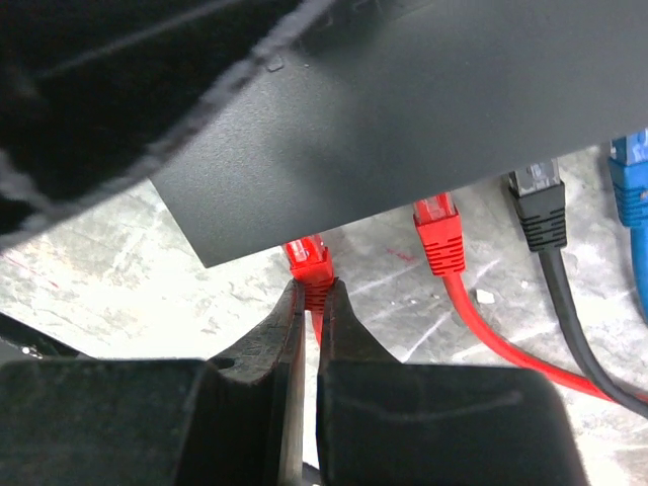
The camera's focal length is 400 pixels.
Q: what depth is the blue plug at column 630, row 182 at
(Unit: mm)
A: That's 114 mm.
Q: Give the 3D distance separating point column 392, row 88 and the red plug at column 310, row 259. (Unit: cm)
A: They're about 6.2 cm apart.
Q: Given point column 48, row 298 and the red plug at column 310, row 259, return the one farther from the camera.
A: Point column 48, row 298, it's more distant.
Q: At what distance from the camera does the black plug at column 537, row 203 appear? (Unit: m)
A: Its depth is about 0.114 m.
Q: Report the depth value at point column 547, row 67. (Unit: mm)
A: Its depth is about 87 mm.
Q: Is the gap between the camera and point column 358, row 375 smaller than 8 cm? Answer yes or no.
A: yes
